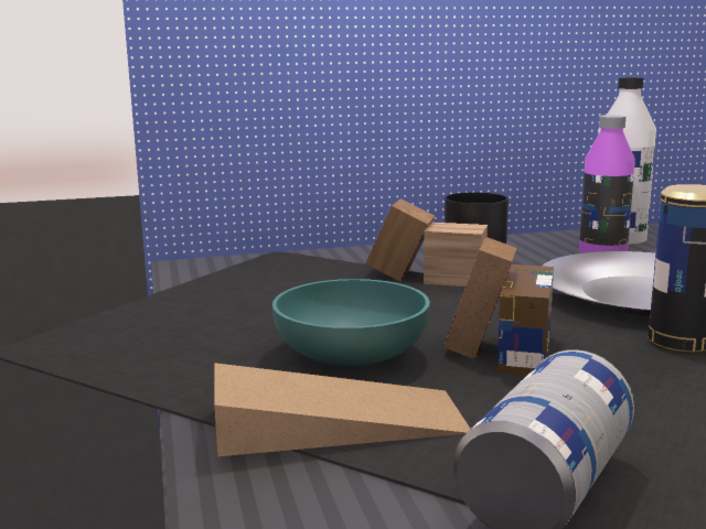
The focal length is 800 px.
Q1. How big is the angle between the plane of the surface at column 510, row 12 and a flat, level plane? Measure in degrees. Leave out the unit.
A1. 90

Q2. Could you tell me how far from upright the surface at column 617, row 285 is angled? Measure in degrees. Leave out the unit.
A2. 90

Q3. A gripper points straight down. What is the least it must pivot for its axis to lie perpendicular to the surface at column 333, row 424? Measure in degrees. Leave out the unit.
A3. 90

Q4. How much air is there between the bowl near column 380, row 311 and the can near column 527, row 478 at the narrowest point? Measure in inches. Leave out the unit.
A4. 5

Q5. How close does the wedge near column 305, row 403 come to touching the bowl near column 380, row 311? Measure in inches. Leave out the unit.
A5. 1

